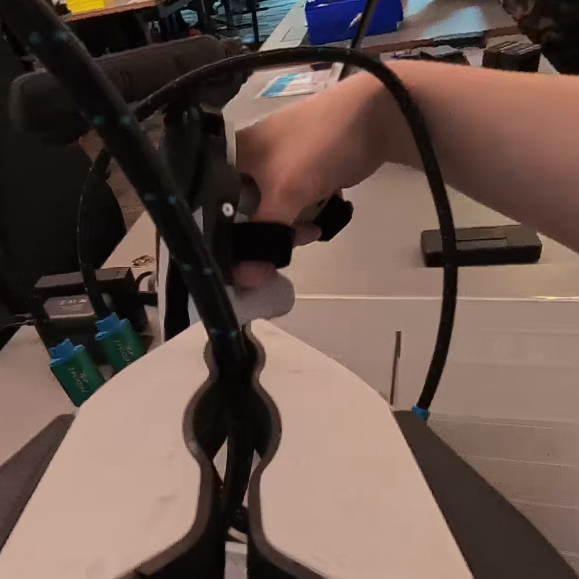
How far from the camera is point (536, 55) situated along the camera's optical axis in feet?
4.023

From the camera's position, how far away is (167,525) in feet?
0.225

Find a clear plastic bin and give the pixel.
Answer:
[567, 446]

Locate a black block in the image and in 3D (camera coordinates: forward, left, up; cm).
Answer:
(482, 245), at (66.3, -22.0, 4.3)

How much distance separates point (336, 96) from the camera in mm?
305

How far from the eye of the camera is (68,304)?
51.1 cm

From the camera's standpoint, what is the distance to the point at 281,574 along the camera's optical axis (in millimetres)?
65

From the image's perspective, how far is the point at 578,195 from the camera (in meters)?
0.256

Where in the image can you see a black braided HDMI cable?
(89, 98)

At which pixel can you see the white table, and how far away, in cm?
[387,227], 75.5 cm
